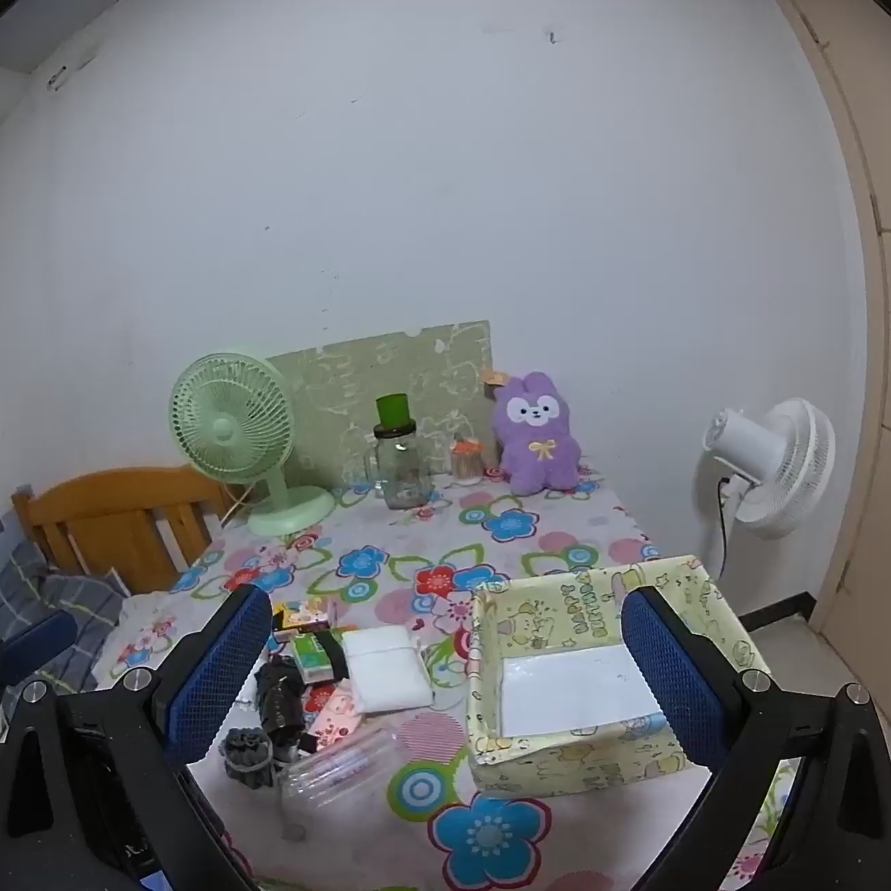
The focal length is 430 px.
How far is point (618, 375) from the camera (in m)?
0.771
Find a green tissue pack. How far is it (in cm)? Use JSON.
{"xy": [317, 654], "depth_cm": 36.5}
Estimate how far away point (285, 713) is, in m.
0.308
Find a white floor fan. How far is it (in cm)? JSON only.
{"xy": [773, 465], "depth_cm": 62.0}
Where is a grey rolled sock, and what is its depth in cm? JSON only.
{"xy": [248, 754], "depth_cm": 24.3}
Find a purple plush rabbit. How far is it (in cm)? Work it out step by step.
Position in the image: (535, 438)
Endpoints: (498, 442), (570, 428)
Size in the image = √((570 − 498)² + (442 − 428)²) = 73 px
Real size ≈ 12.6 cm
Depth = focal length × real size ÷ size in the image = 430 × 12.6 ÷ 73 = 74.2 cm
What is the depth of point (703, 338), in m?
0.738
